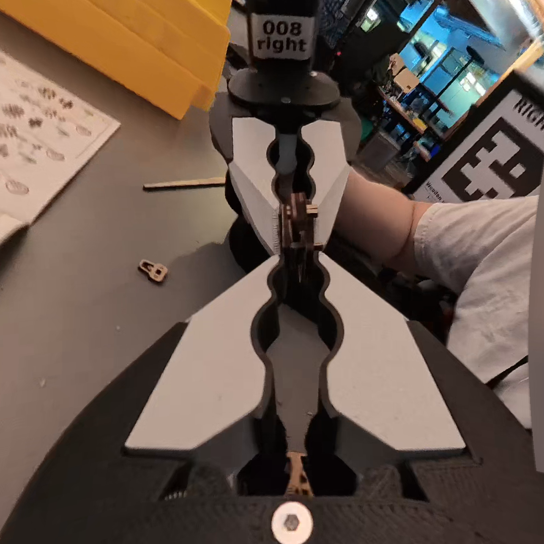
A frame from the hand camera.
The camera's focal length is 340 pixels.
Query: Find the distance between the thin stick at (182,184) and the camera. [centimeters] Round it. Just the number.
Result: 30
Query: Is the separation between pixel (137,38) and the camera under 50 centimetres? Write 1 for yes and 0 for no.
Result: 1
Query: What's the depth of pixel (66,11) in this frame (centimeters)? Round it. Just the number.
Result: 32
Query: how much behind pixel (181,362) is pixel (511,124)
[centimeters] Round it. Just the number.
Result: 53
